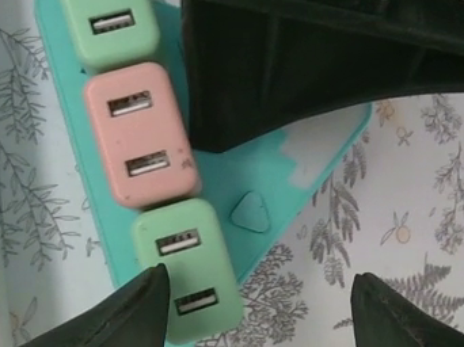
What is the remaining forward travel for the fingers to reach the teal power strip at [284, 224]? 5 cm
